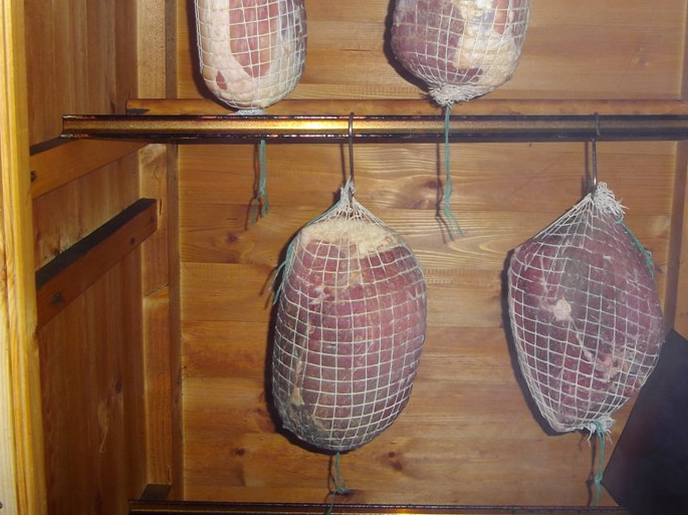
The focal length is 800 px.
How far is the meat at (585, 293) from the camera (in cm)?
87.8
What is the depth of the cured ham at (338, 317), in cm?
86.5
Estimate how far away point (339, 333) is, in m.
0.802
